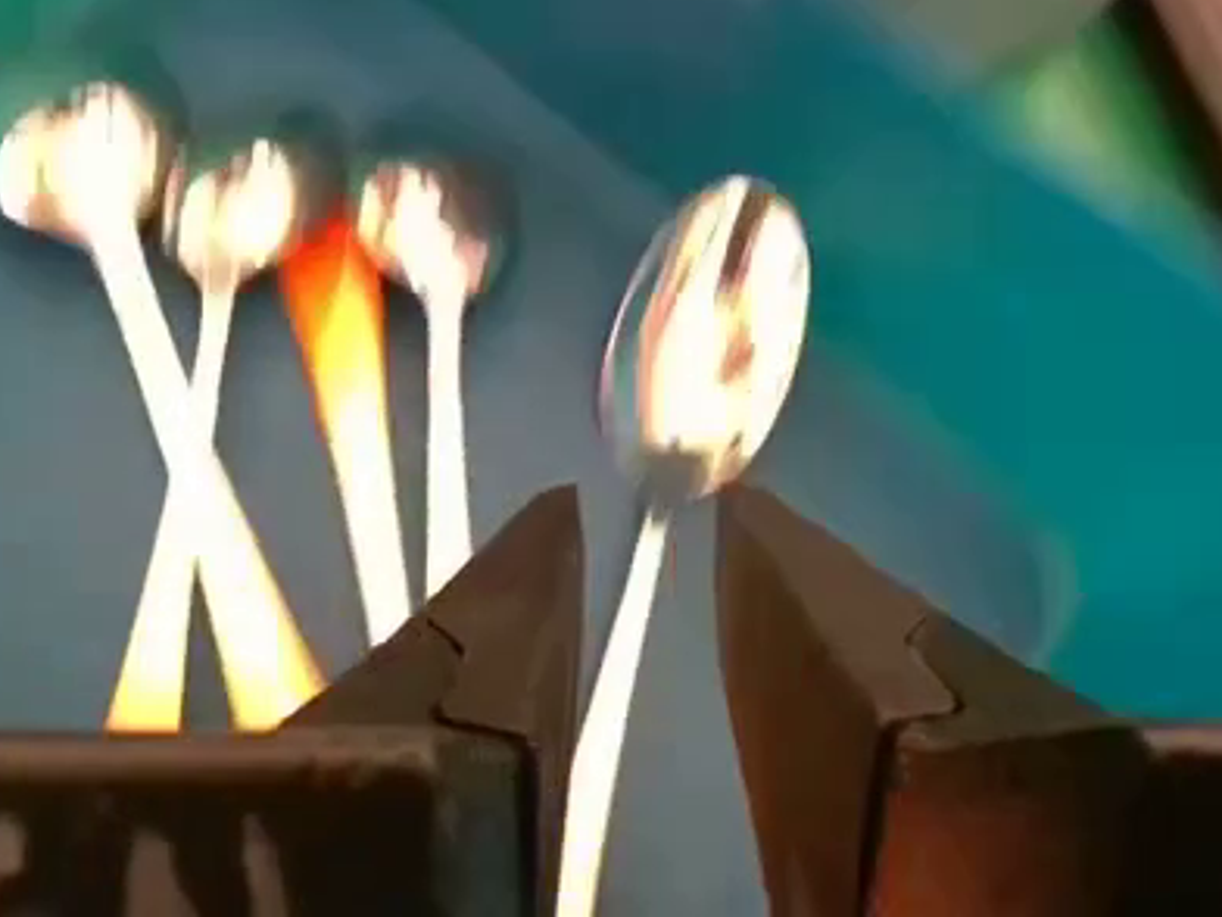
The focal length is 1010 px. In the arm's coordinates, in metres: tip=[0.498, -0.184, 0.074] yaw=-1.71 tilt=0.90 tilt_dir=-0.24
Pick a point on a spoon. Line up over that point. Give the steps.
Spoon: at (690, 388)
Going straight down, the gripper lands at: (533, 693)
Error right in the image ≈ 0.026 m
Error up in the image ≈ 0.051 m
Image right, in the arm's axes = (cos(yaw), sin(yaw)) = (cos(-1.71), sin(-1.71)) = (-0.139, -0.990)
Image up, in the arm's axes = (-sin(yaw), cos(yaw)) = (0.990, -0.139)
Move = error right × image right + error up × image up = 0.026 × (-0.139, -0.990) + 0.051 × (0.990, -0.139) = (0.047, -0.033) m
Target = tip + move = (0.498, -0.184) + (0.047, -0.033) = (0.545, -0.217) m
Distance to move = √(0.047² + (-0.033)²) = 0.057 m
Lined up before the move (within 0.02 m)? 0.057 ≥ 0.02, so no
